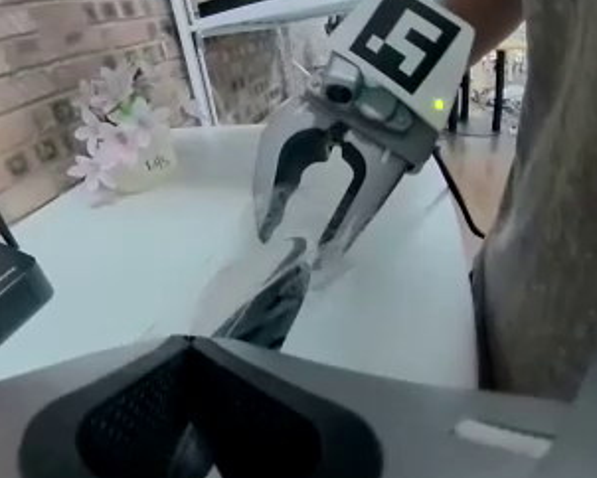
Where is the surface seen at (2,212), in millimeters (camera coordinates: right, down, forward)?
(-465, -26, 321)

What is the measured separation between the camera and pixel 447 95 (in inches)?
6.82

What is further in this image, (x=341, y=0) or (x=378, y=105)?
(x=341, y=0)

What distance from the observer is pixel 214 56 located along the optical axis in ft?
2.807

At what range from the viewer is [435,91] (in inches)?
6.85

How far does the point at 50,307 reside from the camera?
0.732 ft

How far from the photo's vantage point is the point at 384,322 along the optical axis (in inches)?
8.99

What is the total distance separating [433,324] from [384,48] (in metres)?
0.188

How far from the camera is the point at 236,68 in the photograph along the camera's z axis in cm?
100.7

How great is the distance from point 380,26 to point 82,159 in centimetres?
35.5

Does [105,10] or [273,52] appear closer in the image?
[105,10]

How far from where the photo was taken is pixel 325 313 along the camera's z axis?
23.8cm

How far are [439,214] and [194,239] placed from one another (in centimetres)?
26.3

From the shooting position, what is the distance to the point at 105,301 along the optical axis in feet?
0.780

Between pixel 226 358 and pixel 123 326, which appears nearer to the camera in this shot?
pixel 226 358

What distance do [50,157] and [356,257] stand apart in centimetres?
51.7

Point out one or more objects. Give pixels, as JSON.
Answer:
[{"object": "bag", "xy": [263, 303]}]

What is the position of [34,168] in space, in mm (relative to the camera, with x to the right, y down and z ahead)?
(-441, -111, 362)
